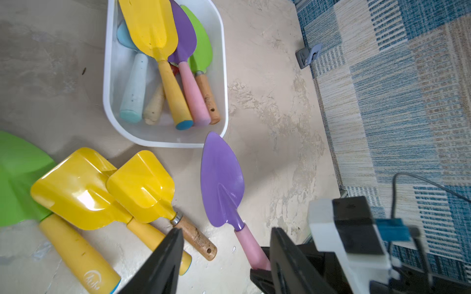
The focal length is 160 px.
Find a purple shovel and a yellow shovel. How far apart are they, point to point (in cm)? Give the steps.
Purple shovel: pixel (223, 187), depth ~ 18.2 cm
Yellow shovel: pixel (141, 185), depth ~ 21.3 cm
Difference in the image plane ~ 10.7 cm
Depth difference = 21.3 - 18.2 = 3.1 cm
Total distance = sqrt(difference in the image plane**2 + depth difference**2) = sqrt(10.7**2 + 3.1**2) = 11.1 cm
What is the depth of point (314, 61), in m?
0.670
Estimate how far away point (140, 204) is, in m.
0.210
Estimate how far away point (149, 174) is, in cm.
22.0
